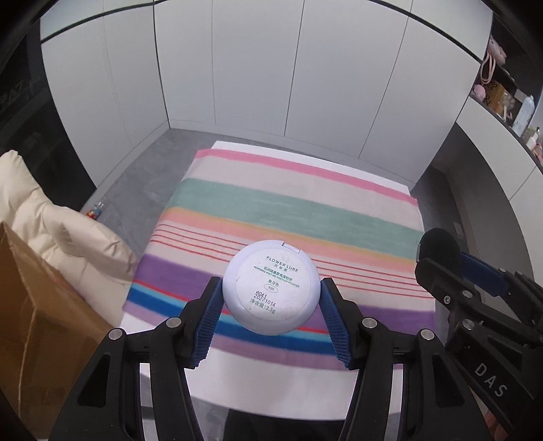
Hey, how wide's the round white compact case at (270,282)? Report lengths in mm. That'd be about 55 millimetres.
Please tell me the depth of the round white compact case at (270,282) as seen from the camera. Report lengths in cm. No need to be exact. I'd say 11 centimetres.
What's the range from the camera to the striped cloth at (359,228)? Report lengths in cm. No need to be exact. 39 centimetres.
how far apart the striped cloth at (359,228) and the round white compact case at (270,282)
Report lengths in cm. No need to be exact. Somewhere around 33 centimetres.
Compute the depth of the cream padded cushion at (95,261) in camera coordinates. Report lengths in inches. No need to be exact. Depth: 12 inches.
